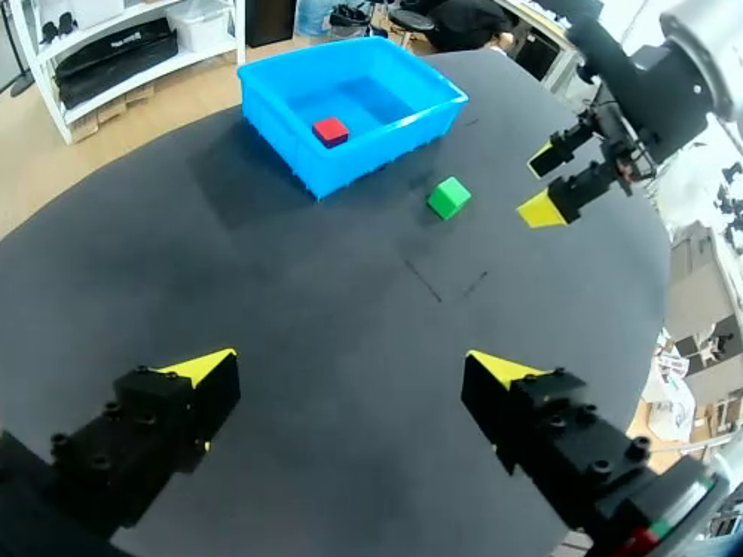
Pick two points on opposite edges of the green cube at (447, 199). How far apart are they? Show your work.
Real size ≈ 4.0 cm
Endpoints: (435, 212), (461, 185)
Size in pixels = √((461 - 435)² + (212 - 185)²) = 37 px
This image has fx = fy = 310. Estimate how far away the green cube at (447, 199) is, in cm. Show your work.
Depth = focal length × real size / size in pixels = 310 × 4.0 / 37 = 33.5 cm
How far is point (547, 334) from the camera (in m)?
0.282
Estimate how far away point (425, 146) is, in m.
0.382
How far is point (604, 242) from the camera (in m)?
0.379
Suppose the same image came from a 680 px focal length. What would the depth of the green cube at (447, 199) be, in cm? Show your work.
Depth = focal length × real size / size in pixels = 680 × 4.0 / 37 = 73.5 cm
